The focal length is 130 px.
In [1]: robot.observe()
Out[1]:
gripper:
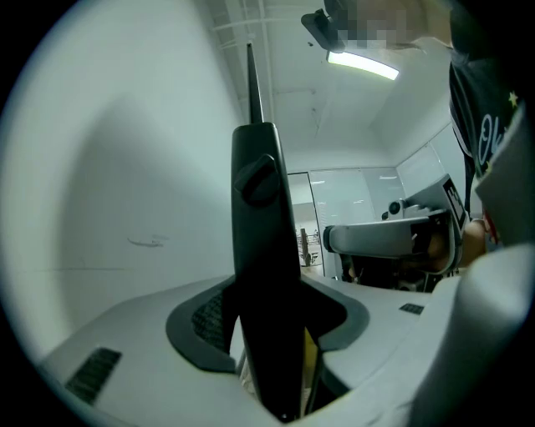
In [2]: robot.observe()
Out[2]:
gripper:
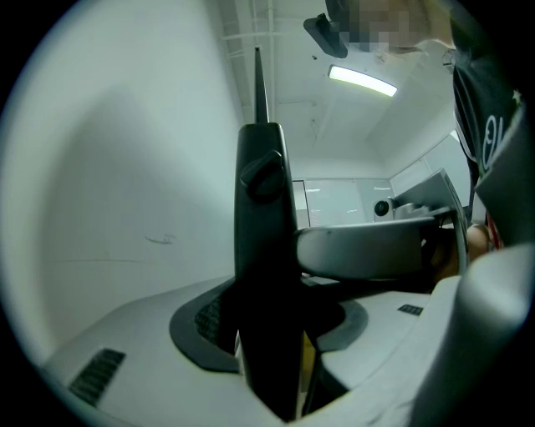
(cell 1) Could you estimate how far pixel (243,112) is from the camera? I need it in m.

around 1.99 m

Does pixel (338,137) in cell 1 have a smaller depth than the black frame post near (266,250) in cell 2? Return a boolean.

false

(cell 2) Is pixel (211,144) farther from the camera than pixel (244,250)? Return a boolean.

true

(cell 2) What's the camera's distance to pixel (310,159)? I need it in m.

around 2.68 m

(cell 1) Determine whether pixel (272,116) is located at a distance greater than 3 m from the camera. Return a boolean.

false

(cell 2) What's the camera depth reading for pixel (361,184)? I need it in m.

around 2.50 m

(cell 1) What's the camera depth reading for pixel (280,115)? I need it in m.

around 2.22 m

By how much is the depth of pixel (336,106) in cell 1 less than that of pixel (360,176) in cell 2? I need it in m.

0.56 m

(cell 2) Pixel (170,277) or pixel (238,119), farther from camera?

pixel (238,119)

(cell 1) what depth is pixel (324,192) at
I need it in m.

around 2.34 m

